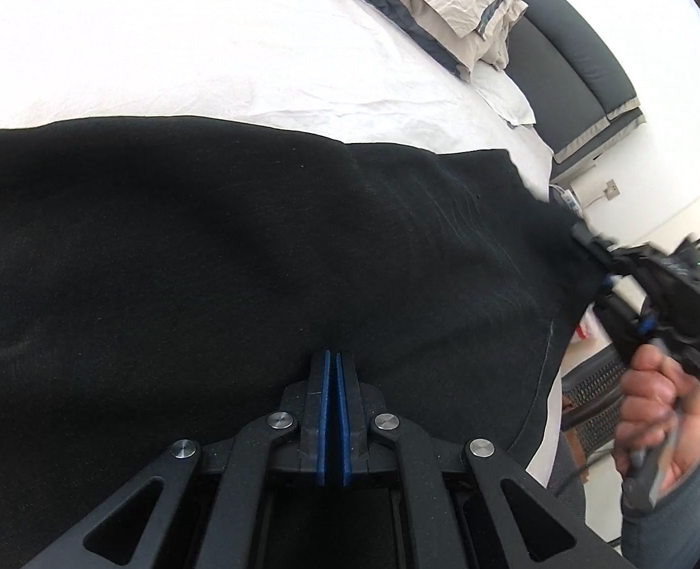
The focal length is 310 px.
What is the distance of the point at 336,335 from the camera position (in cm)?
13.0

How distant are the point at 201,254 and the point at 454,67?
90.5cm

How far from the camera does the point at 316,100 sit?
0.191m

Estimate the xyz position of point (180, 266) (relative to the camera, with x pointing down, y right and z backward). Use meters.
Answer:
(-0.007, -0.062, -0.101)

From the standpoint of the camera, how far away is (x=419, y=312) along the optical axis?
155 millimetres

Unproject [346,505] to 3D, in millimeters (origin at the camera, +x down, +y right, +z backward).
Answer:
(89, 0, -101)

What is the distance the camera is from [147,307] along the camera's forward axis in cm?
9.1

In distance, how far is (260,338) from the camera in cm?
11.2

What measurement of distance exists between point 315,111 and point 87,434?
8.57 inches

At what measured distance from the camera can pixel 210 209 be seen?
11.0cm

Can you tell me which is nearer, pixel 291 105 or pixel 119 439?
pixel 119 439

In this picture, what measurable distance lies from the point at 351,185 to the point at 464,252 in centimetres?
8.7

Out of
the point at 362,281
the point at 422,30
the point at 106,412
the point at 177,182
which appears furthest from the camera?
the point at 422,30

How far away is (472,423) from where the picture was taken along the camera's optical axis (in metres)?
0.143

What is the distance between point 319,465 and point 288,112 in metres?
0.193

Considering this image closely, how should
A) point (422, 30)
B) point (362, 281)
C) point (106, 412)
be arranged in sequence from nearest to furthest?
point (106, 412)
point (362, 281)
point (422, 30)

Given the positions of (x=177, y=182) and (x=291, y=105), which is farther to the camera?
(x=291, y=105)

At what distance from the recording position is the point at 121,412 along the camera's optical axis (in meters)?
0.074

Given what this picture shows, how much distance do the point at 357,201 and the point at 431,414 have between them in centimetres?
11.1

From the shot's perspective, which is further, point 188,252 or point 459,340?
point 459,340

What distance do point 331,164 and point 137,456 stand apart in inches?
6.09

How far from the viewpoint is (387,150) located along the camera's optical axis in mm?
193

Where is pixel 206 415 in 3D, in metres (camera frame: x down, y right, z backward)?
(0.046, -0.049, -0.092)
